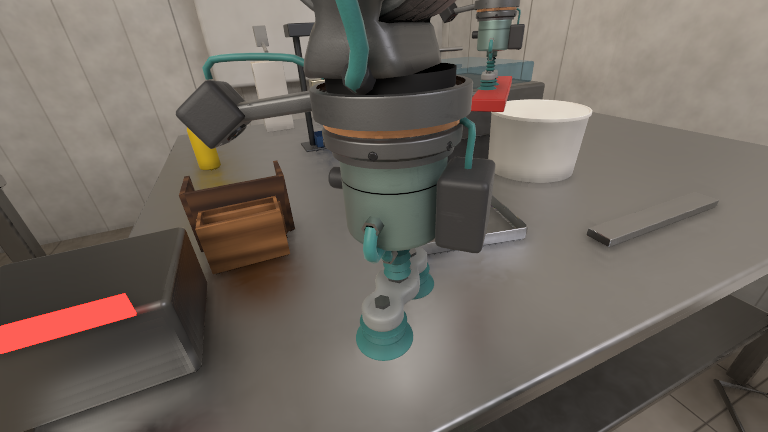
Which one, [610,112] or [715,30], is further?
[610,112]

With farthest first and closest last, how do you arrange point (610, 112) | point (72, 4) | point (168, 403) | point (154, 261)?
point (72, 4) > point (610, 112) > point (154, 261) > point (168, 403)

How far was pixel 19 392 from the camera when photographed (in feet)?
1.178

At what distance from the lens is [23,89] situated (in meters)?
2.013

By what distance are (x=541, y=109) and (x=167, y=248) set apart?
949mm

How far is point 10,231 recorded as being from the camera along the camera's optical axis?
115.3cm

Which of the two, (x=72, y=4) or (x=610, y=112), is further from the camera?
(x=72, y=4)

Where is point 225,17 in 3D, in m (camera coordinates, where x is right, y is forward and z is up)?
(-1.003, 2.066, 1.256)

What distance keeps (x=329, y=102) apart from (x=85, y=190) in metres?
3.102

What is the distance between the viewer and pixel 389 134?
12.2 centimetres

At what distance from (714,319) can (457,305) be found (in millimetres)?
1206

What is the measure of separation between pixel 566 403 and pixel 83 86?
3053 mm

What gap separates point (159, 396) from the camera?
16.41 inches

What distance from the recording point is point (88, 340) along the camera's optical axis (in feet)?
1.195

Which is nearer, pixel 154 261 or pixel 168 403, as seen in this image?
pixel 168 403

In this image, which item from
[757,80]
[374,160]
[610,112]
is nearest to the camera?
[374,160]

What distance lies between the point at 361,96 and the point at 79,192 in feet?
10.279

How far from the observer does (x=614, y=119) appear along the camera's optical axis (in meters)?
1.458

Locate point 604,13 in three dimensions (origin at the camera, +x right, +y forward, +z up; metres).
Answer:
(1.106, 1.638, 1.015)

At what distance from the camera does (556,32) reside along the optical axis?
1.897 meters

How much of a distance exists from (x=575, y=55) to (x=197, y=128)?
86.95 inches

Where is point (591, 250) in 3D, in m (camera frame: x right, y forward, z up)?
(0.405, 0.637, -0.067)

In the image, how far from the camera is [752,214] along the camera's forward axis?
72.2 centimetres
